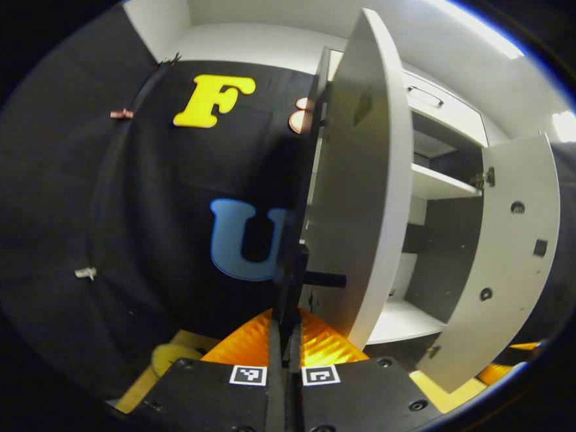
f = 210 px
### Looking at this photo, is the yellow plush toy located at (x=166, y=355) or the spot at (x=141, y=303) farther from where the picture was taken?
The spot at (x=141, y=303).

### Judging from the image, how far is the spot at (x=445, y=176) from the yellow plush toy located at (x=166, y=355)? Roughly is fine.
About 944 mm.

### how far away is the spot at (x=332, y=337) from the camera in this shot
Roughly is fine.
About 90 mm.

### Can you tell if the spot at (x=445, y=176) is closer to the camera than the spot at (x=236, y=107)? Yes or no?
Yes.

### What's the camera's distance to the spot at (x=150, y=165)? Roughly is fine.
About 640 mm.

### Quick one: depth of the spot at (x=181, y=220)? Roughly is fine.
About 669 mm.

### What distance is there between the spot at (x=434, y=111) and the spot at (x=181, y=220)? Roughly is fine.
About 868 mm.

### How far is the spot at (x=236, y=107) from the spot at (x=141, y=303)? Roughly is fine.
About 1003 mm.

